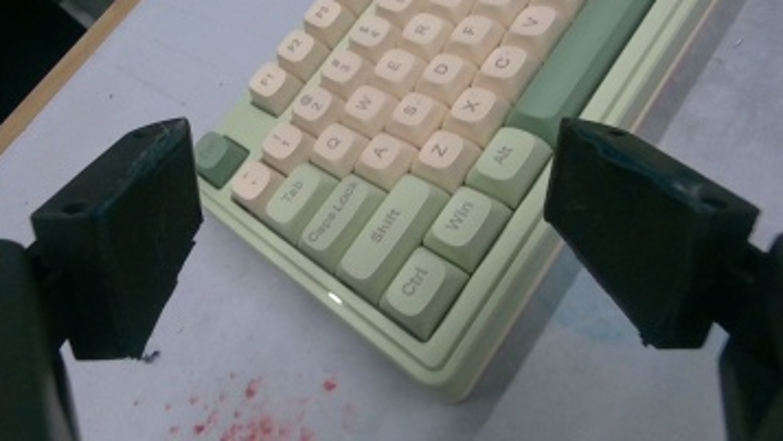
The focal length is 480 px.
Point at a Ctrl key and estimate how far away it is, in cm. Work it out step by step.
Position in the image: (422, 292)
Endpoints: (401, 324), (443, 260)
Size in the image = √((443 - 401)² + (324 - 260)²) = 77 px
Actual size ≈ 2.2 cm
Depth = focal length · actual size / size in the image = 480 · 2.2 / 77 = 13.7 cm
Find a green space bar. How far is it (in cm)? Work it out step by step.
Position in the image: (575, 66)
Endpoints: (587, 5), (630, 35)
Size in the image = √((630 - 587)² + (35 - 5)²) = 52 px
Actual size ≈ 1.7 cm
Depth = focal length · actual size / size in the image = 480 · 1.7 / 52 = 15.7 cm
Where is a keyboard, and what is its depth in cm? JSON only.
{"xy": [501, 23], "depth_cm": 17.3}
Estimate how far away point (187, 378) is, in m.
0.188
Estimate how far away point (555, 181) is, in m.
0.097
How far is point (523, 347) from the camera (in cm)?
14.2
